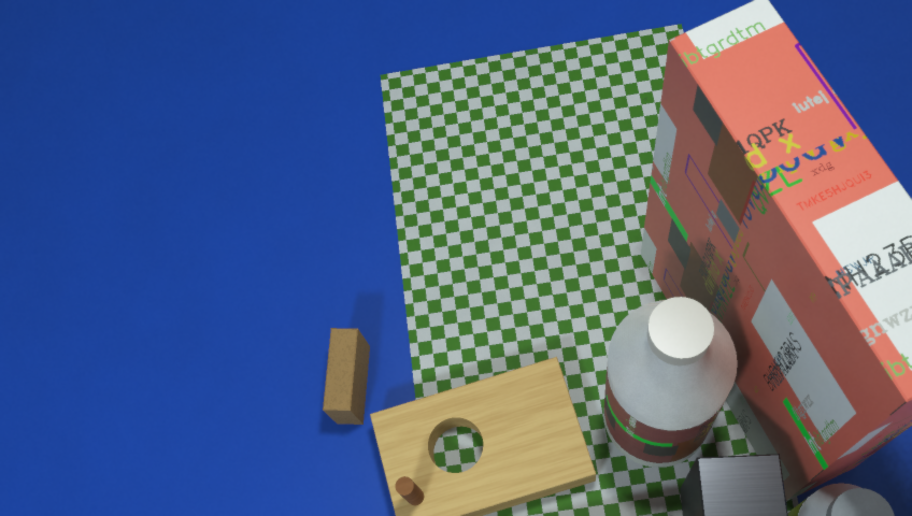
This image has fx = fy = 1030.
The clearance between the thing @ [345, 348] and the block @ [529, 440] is 10 mm.
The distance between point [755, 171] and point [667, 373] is 120 mm.
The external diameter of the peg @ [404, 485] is 11 mm.
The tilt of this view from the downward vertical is 22°.
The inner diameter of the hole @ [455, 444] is 34 mm.
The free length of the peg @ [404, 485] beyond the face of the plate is 41 mm.
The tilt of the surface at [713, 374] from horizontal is 62°.
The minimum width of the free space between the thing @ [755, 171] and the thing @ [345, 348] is 191 mm.
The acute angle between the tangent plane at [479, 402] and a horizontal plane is 0°.
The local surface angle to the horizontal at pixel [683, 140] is 90°.
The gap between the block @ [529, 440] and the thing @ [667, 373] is 17 mm.
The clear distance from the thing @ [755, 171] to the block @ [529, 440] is 84 mm.
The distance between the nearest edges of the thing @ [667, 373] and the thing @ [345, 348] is 155 mm.
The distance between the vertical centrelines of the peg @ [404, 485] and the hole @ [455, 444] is 39 mm.
